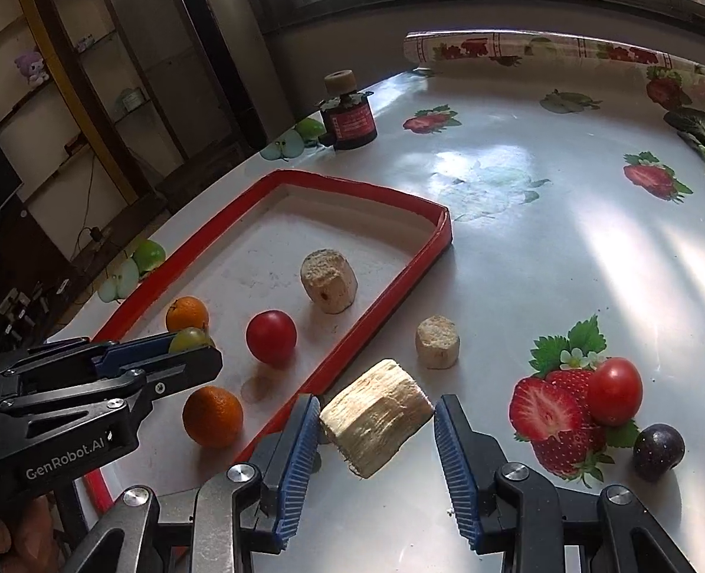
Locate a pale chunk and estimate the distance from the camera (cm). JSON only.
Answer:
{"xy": [376, 423], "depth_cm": 11.1}

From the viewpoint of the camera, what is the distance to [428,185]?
1.030 ft

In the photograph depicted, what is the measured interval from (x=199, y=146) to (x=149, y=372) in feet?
6.840

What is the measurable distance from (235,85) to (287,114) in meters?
0.382

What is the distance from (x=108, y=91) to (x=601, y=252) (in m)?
2.149

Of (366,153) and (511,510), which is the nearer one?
(511,510)

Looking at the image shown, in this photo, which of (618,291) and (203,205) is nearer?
(618,291)

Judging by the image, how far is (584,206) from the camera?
0.243m

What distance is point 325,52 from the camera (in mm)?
1607

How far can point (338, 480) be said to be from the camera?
166 millimetres

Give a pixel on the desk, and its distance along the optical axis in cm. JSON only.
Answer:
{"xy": [572, 235], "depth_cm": 22.8}

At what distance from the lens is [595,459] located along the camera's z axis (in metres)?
0.131

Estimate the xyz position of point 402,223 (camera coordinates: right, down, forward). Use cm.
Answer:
(3.8, -4.9, 27.7)

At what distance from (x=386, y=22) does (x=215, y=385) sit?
1.646 meters

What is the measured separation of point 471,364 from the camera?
188 millimetres

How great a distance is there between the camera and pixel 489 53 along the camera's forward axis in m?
0.419

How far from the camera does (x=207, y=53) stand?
1.483 meters

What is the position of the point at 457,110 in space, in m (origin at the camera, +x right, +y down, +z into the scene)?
(0.131, -0.229, 0.417)
